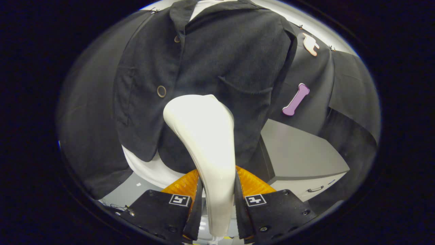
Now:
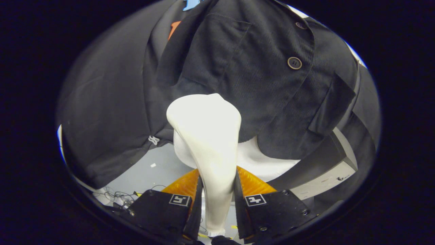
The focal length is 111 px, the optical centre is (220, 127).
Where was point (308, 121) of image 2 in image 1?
hidden
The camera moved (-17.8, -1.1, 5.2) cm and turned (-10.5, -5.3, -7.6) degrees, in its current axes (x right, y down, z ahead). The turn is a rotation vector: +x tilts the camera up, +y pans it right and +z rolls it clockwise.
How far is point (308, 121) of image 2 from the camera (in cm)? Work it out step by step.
Match in image 1: hidden, so can't triangulate
Depth by eye ≈ 15.4 cm
